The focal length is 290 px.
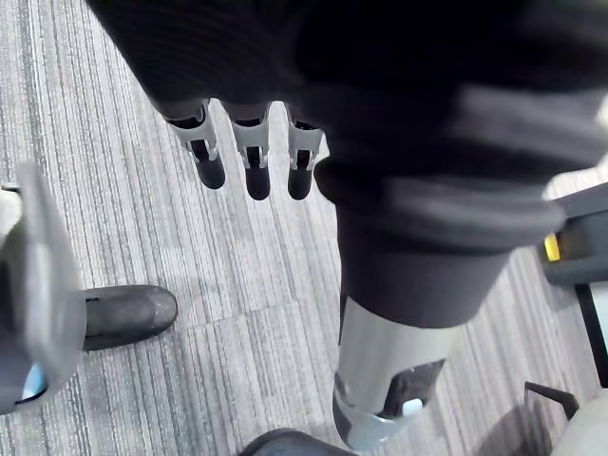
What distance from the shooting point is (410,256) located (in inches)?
2.41

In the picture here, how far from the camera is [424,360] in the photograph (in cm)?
7.2

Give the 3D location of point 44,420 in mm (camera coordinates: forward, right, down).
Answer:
(283, -268, 183)

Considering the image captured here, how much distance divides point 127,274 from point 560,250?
130.5cm

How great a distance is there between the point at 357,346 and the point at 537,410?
1018mm

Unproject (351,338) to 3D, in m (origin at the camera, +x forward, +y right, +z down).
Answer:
(0.081, 0.011, 0.028)

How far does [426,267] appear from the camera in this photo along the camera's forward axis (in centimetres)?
6.2

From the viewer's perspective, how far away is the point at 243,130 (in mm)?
123

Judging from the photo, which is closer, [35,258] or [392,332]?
[392,332]

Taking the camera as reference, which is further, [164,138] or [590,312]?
[590,312]

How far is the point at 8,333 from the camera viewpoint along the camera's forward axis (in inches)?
4.38

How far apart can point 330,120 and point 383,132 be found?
0.039 ft

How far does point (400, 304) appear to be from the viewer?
2.66 inches

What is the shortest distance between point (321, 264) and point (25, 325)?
40.9 centimetres

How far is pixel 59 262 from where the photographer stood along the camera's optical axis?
5.00 inches

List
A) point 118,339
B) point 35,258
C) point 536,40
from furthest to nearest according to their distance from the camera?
point 118,339 → point 35,258 → point 536,40

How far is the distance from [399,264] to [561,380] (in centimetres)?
121.7

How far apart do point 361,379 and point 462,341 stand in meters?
0.69

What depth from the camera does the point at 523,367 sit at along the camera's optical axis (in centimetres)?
78.1

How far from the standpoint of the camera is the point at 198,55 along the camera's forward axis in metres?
0.06

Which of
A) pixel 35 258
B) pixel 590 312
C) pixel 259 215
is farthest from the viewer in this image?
pixel 590 312

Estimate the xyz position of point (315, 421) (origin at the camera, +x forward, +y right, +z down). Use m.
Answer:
(0.427, 0.007, 0.274)

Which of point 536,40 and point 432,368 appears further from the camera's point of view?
point 432,368
